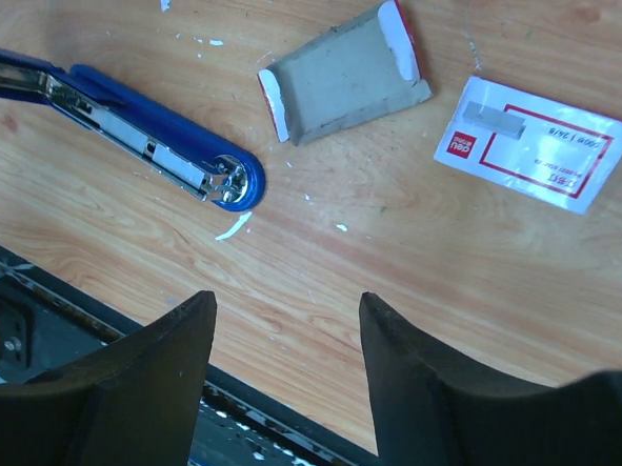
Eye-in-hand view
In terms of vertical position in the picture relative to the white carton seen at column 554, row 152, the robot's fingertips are further down.
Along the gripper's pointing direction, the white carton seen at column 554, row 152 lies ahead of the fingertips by 2.4 inches.
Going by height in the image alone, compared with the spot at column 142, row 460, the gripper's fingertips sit higher.
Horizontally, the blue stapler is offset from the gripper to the left.
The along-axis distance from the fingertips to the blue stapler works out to 3.8 inches.
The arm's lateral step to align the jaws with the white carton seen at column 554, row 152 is 4.4 inches right.
